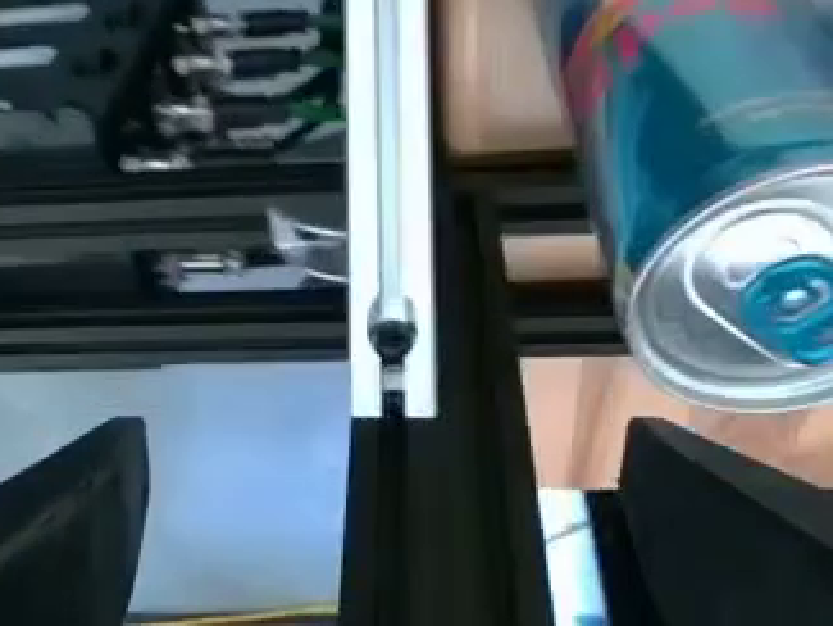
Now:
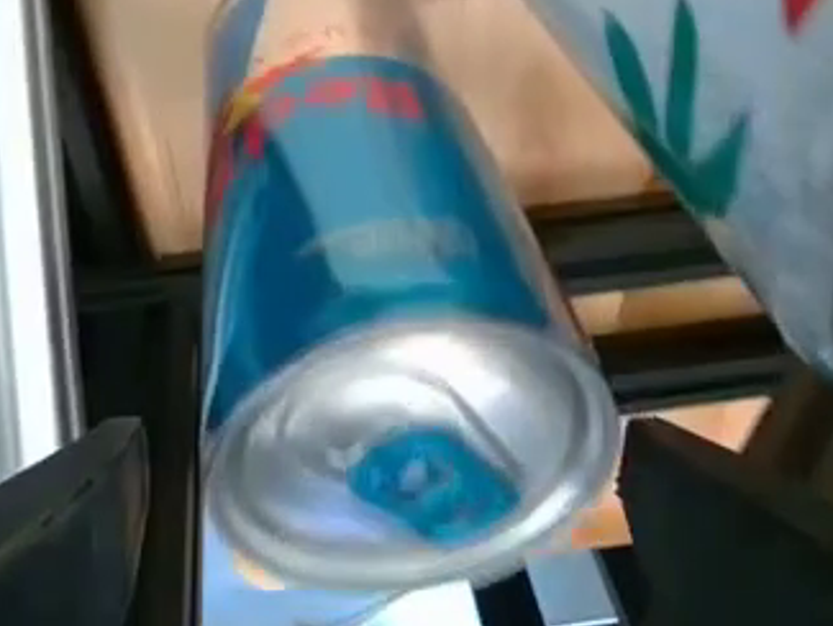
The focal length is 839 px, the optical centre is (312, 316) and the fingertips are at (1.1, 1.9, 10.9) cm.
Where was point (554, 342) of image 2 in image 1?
out of view
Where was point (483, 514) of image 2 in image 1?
out of view
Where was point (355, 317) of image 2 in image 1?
[764, 168]
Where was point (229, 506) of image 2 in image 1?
[637, 329]
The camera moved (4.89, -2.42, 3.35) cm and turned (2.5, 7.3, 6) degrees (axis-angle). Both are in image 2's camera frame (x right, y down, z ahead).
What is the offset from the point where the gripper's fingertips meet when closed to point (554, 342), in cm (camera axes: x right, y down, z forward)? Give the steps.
Same point in image 1: out of view, so can't triangulate
Depth ~ 10.5 cm
Right of the camera = (x - centre x) * depth / focal length = (554 - 312) * 10.5 / 839 = 3.0 cm
Down from the camera = (y - centre y) * depth / focal length = (342 - 316) * 10.5 / 839 = 0.3 cm
From the fingertips = (right, down, depth) - fingertips = (3.0, 0.3, 10.5) - (1.1, 1.9, 10.9) = (1.9, -1.6, -0.4) cm
Between the fingers? maybe
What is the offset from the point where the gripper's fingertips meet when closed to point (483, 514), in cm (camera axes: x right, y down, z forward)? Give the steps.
Same point in image 1: out of view, so can't triangulate
Depth ~ 11.3 cm
Right of the camera = (x - centre x) * depth / focal length = (483 - 312) * 11.3 / 839 = 2.3 cm
Down from the camera = (y - centre y) * depth / focal length = (514 - 316) * 11.3 / 839 = 2.7 cm
From the fingertips = (right, down, depth) - fingertips = (2.3, 2.7, 11.3) - (1.1, 1.9, 10.9) = (1.2, 0.8, 0.4) cm
Between the fingers? yes
